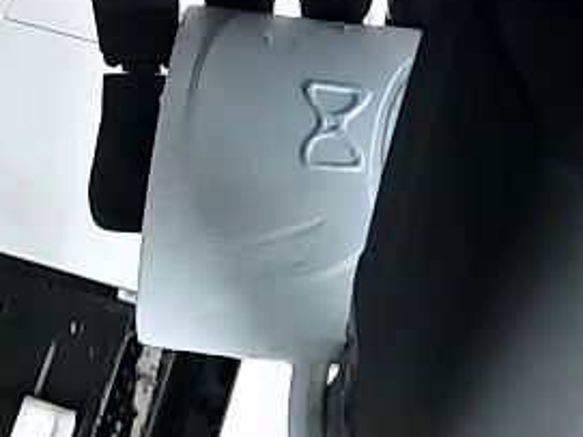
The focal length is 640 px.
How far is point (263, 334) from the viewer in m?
0.103

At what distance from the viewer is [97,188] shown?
0.400 feet

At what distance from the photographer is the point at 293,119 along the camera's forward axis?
0.103 m

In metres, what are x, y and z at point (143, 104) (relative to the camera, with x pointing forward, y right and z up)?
(0.121, -0.029, 0.022)

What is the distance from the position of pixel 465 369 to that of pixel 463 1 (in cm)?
3.0

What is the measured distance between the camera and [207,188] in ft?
0.334

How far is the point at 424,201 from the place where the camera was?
0.178ft

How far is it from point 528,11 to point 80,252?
1.123 meters

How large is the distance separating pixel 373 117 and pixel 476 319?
5.4 centimetres

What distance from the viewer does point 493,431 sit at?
0.057 m

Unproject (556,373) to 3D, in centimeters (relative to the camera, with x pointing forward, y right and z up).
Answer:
(5.2, 2.1, -1.2)

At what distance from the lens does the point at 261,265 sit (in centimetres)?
10.1

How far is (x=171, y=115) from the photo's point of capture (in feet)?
0.342

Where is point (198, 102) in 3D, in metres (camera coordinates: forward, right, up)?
(0.105, -0.015, 0.019)

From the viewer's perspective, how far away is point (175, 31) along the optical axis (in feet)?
0.398
